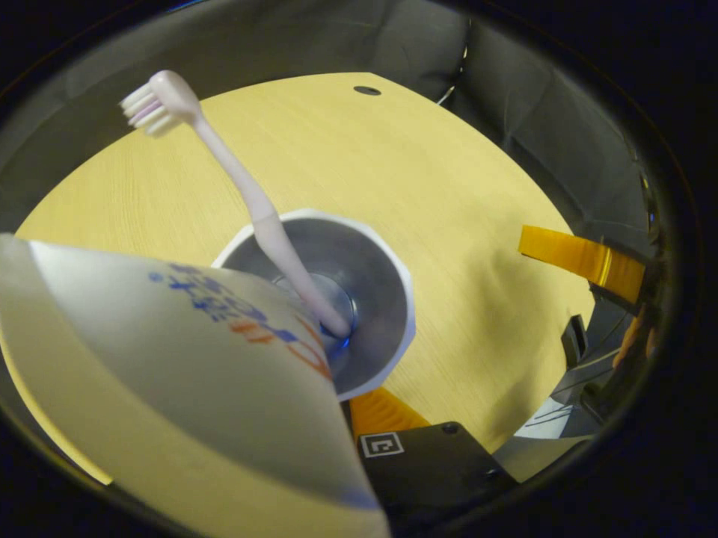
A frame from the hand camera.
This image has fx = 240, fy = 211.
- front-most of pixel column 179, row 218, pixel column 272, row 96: pixel column 179, row 218
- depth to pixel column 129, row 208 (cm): 18
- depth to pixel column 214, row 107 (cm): 27
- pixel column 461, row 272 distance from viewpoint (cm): 24
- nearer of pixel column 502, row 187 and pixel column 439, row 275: pixel column 439, row 275
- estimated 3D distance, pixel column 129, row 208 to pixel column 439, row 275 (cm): 38
